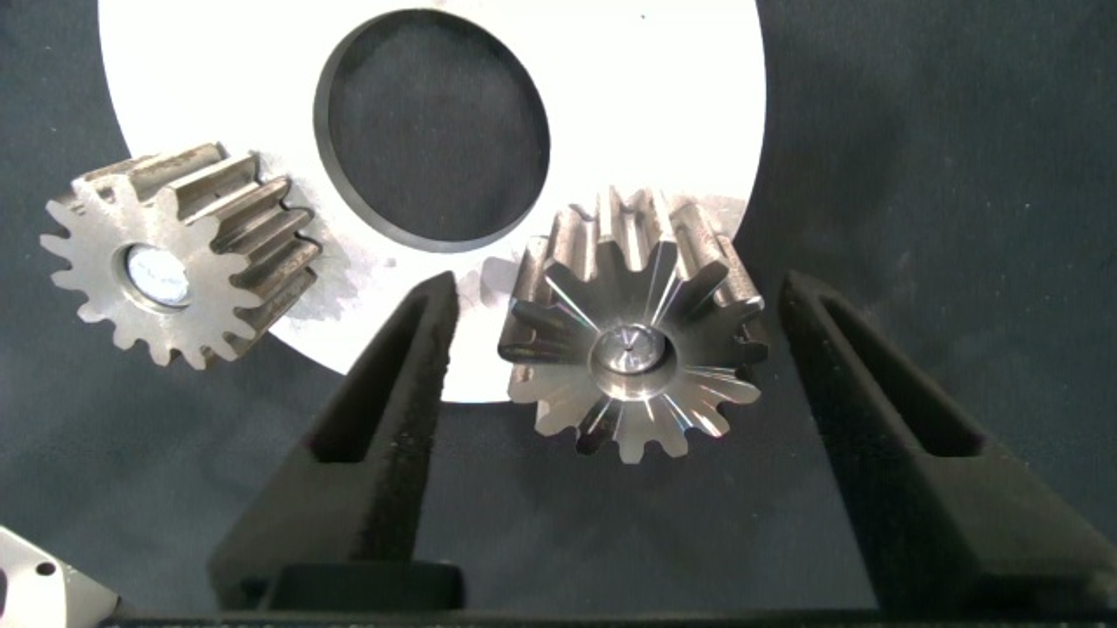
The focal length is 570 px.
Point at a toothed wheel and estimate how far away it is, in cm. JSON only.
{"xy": [187, 255], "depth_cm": 10.5}
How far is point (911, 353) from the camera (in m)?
0.144
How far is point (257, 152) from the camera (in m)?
0.122
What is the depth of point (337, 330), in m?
0.143
